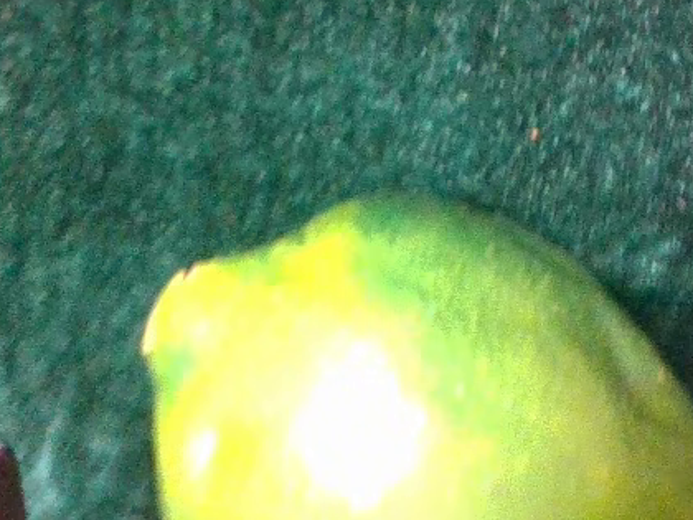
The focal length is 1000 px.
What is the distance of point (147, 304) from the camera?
0.547 feet

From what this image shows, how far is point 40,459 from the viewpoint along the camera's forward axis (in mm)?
170

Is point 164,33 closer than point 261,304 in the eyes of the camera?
No

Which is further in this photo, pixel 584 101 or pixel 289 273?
pixel 584 101

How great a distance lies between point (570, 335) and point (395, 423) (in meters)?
0.024

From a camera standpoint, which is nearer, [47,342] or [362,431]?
[362,431]

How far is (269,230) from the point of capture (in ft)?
0.544

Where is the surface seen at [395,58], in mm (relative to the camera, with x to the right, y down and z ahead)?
(8, -33, 162)

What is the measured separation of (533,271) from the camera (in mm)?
121

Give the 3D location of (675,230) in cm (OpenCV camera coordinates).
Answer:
(5.6, -0.5, 16.9)

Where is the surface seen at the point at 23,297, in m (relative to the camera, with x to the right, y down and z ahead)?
(-0.052, 0.006, 0.166)

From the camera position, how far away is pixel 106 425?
0.557 ft

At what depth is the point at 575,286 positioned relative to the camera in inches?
4.93

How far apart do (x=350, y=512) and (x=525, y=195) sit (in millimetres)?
73

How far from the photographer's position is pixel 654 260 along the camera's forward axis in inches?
6.67

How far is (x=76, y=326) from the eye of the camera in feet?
0.548

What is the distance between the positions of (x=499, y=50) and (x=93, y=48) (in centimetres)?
6.5

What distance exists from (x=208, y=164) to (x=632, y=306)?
0.247 ft

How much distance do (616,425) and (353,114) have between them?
0.232ft

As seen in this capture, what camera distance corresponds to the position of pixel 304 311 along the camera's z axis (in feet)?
0.376

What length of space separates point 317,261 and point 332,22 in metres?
0.058
